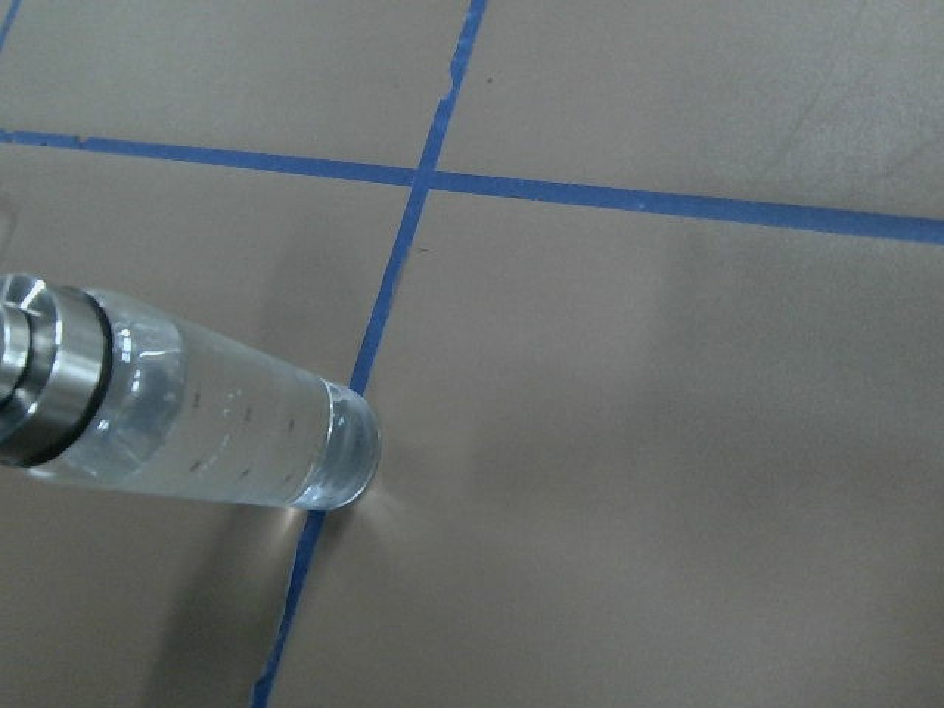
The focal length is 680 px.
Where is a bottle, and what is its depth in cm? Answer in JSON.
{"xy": [126, 397], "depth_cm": 19.6}
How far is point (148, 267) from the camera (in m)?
0.403
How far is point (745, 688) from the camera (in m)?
0.247
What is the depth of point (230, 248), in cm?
38.5
